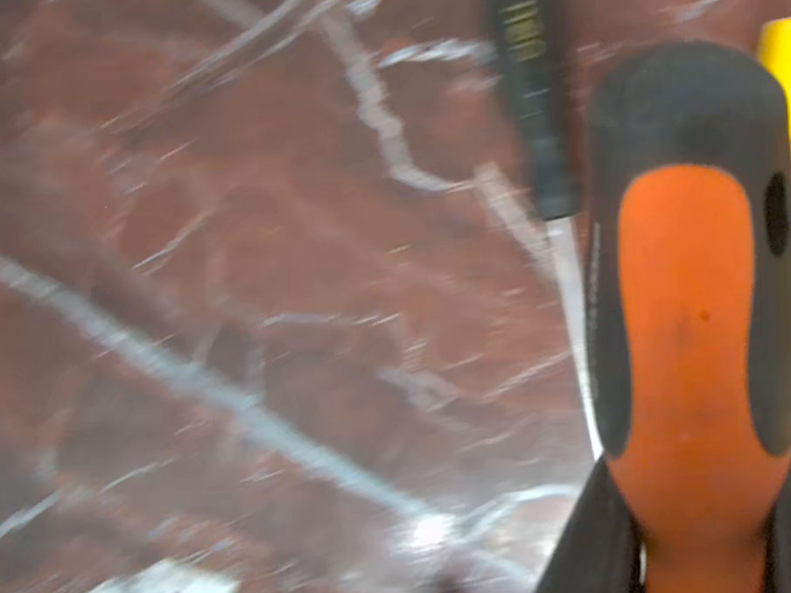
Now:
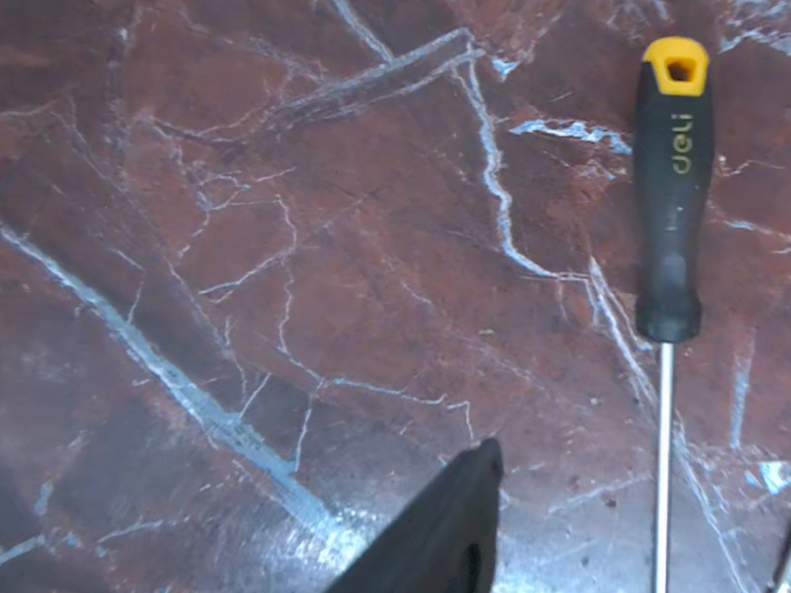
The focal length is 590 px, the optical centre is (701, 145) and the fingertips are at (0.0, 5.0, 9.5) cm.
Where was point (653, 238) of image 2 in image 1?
[520, 127]
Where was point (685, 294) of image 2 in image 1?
[561, 172]
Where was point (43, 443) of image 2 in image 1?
[36, 418]
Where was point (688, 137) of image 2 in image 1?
[527, 24]
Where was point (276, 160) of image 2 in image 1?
[175, 136]
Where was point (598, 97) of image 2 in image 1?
[459, 14]
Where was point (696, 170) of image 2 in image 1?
[545, 56]
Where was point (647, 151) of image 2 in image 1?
[503, 51]
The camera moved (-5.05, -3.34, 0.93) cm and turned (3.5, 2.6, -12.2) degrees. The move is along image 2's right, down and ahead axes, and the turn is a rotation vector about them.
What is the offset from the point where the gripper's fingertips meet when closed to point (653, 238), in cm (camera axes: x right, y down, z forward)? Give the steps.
Match in image 1: (520, 127)
Lens distortion: small
Corrected for the turn = (520, 127) rotated by (-3.5, -2.6, 12.2) degrees = (495, 122)
Parallax in x = 495 - 653 = -158 px
Pixels from centre = 495 - 701 = -206 px
Depth = (focal length * move right - pixels from centre * move ahead) / parallax = (590 * (-5.05) - (-206) * 0.93) / (-158) = (-2979.5 - (-191.58)) / (-158) = -2787.92 / (-158) = 17.6 cm
Right of the camera ~ -1.4 cm
Down from the camera ~ 2.6 cm
Offset = (right, down, depth) - fingertips = (-1.4, 2.6, 17.6) - (0.0, 5.0, 9.5) = (-1.4, -2.4, 8.1) cm
Between the fingers? no
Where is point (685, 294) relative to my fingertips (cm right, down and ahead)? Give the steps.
Match in image 1: (561, 172)
Lens distortion: small
Corrected for the turn = (561, 172) rotated by (-3.5, -2.6, 12.2) degrees = (526, 175)
Parallax in x = 526 - 685 = -159 px
Pixels from centre = 526 - 701 = -175 px
Depth = (focal length * move right - pixels from centre * move ahead) / parallax = (590 * (-5.05) - (-175) * 0.93) / (-159) = (-2979.5 - (-162.75)) / (-159) = -2816.75 / (-159) = 17.7 cm
Right of the camera ~ -0.5 cm
Down from the camera ~ 4.2 cm
Offset = (right, down, depth) - fingertips = (-0.5, 4.2, 17.7) - (0.0, 5.0, 9.5) = (-0.5, -0.8, 8.2) cm
Between the fingers? no
